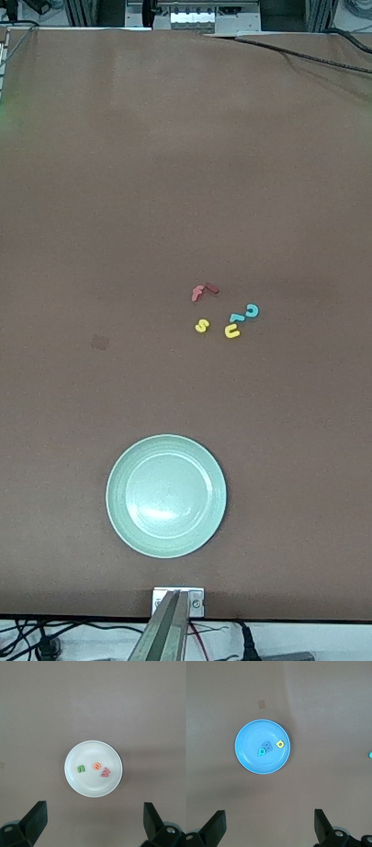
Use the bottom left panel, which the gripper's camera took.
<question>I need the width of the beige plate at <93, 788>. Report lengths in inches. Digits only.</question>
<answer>7.8</answer>
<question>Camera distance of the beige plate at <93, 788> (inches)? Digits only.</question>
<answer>23.0</answer>
